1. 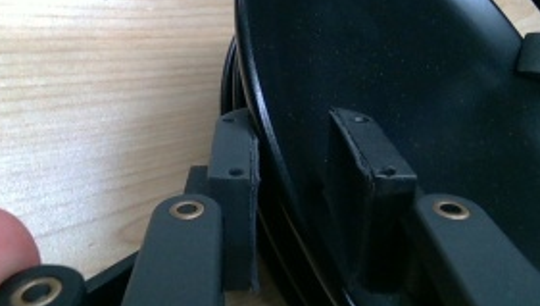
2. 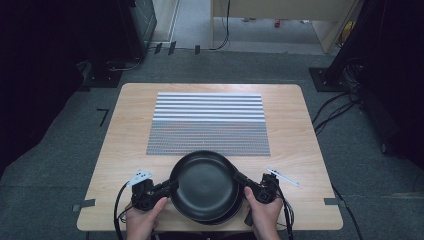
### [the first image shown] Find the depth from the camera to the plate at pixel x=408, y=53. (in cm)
It's roughly 19.8 cm from the lens.

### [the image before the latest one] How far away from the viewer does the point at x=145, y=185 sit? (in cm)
That's 14.7 cm.

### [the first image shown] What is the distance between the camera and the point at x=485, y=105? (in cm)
Somewhere near 21.1 cm.

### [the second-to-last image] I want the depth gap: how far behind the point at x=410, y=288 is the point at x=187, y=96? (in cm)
Just about 9.6 cm.

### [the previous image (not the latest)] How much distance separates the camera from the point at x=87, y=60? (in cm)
I'd say 15.5 cm.

